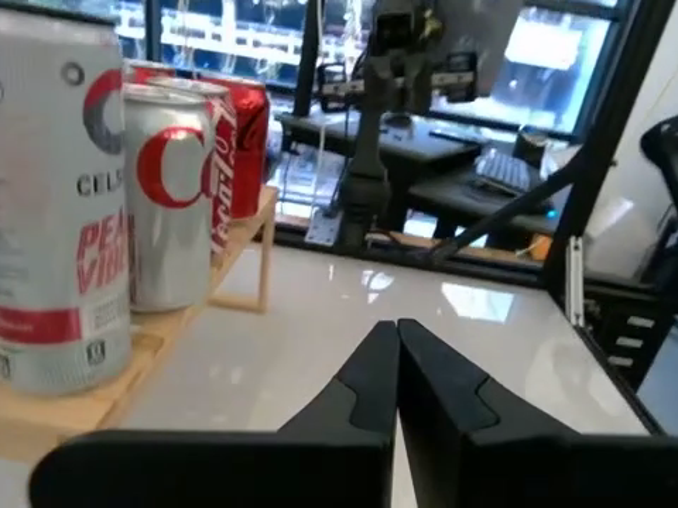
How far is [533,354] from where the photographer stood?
609 mm

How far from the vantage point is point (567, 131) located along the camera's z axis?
352.9cm

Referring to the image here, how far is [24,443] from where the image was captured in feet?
0.645

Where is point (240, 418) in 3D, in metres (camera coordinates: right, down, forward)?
(-0.093, 0.156, 0.433)

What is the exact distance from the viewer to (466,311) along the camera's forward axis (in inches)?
27.36

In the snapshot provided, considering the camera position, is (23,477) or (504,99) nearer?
(23,477)

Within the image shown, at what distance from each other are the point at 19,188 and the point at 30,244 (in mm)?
22

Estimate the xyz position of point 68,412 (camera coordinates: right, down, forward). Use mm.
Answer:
(-117, 69, 198)

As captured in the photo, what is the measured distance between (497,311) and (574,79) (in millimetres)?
3422

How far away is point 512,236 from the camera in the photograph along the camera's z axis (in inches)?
39.39

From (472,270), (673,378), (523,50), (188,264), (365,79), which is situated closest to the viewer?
(188,264)

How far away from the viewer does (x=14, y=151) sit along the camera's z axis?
6.25 inches

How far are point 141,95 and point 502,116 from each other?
377.4 centimetres

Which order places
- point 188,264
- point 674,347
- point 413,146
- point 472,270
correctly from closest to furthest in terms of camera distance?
point 188,264 < point 472,270 < point 413,146 < point 674,347

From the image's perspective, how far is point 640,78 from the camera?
25.28 inches

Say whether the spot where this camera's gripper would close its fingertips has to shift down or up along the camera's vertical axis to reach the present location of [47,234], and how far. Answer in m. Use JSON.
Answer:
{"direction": "up", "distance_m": 0.027}

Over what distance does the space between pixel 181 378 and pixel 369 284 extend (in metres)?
0.344

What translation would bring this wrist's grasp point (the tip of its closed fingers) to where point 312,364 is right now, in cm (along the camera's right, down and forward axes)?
(-4.2, 10.7, 41.4)

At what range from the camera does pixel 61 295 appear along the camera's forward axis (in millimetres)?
184

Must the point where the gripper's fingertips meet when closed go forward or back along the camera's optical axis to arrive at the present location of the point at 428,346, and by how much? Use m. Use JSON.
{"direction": "back", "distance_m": 0.021}

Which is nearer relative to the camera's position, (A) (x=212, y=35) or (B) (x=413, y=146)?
(B) (x=413, y=146)

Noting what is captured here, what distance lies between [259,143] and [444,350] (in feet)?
1.147

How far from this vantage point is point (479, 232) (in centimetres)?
77.6

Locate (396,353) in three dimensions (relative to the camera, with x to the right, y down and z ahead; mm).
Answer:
(11, 18, 85)

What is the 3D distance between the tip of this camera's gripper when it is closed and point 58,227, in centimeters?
13.8

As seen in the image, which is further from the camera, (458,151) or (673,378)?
(673,378)

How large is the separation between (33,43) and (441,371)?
0.164 m
